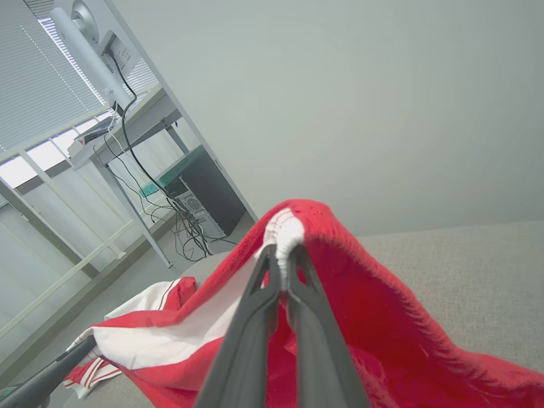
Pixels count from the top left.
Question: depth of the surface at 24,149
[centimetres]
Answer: 142.2 cm.

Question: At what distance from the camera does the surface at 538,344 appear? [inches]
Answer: 7.4 in.

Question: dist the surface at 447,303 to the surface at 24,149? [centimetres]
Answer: 189.3 cm.

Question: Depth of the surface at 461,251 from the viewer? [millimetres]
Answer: 300 mm.

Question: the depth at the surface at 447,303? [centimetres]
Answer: 25.1 cm.

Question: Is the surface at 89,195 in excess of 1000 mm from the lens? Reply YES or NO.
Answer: YES.

